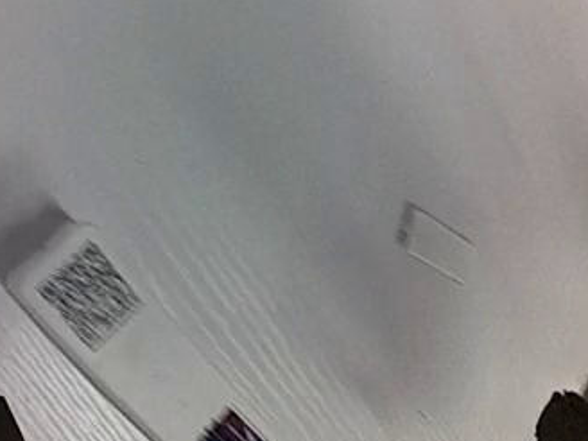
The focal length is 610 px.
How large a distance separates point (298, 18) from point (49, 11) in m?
0.122

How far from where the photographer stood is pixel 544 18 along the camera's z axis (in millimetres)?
442

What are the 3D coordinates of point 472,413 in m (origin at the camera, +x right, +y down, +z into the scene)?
(0.109, 0.121, 0.356)

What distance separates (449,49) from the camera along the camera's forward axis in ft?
1.163

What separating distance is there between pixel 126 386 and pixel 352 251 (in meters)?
0.134

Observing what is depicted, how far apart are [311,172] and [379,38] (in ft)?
0.298

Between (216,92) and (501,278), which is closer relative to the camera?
(216,92)

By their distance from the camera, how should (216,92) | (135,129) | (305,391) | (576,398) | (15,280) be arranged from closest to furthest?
(576,398) → (15,280) → (135,129) → (216,92) → (305,391)

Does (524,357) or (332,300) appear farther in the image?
(524,357)

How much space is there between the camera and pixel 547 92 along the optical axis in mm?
435

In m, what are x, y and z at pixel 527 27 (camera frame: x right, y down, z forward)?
(0.178, -0.141, 0.422)

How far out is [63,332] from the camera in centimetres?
18.9

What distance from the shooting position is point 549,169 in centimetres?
42.6

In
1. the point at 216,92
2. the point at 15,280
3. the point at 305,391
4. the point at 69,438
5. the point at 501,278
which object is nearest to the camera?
the point at 15,280

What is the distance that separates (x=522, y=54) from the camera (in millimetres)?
412

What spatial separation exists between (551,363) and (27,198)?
378 millimetres

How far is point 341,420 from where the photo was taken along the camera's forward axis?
28.9cm

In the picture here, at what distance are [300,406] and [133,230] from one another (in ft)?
0.373

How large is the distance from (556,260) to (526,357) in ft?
0.261

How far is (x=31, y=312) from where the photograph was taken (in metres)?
0.185

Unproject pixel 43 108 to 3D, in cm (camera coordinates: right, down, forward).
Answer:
(-9.0, -3.9, 20.5)

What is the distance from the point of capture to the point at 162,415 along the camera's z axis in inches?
8.28

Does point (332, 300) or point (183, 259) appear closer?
point (183, 259)
